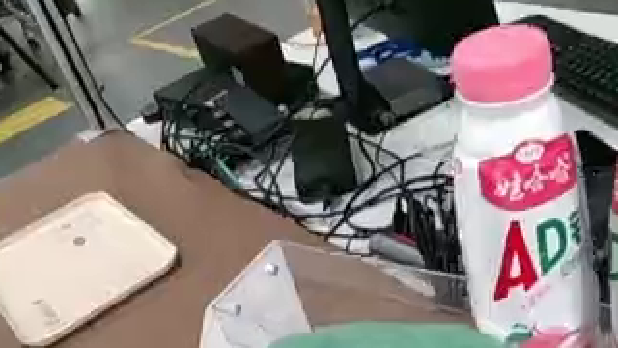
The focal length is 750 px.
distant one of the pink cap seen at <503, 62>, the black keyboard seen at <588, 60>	the black keyboard
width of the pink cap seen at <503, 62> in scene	3.9 cm
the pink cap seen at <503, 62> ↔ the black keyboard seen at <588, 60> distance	91.1 cm
